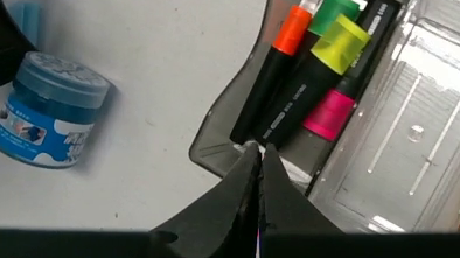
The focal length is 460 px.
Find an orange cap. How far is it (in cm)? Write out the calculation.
Position in the image: (297, 21)
Opposite edges: (282, 52), (303, 10)
Span in pixels = √((303 − 282)² + (52 − 10)²) = 47 px
True span ≈ 3.1 cm
Distance from the camera = focal length × true span / span in pixels = 460 × 3.1 / 47 = 30.3 cm
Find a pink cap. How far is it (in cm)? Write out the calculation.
Position in the image: (325, 120)
Opposite edges: (317, 134), (341, 95)
Span in pixels = √((341 − 317)² + (134 − 95)²) = 46 px
True span ≈ 3.1 cm
Distance from the camera = focal length × true span / span in pixels = 460 × 3.1 / 46 = 31.0 cm
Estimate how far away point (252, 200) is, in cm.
10.3
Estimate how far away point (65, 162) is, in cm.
34.4
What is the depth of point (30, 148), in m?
0.324
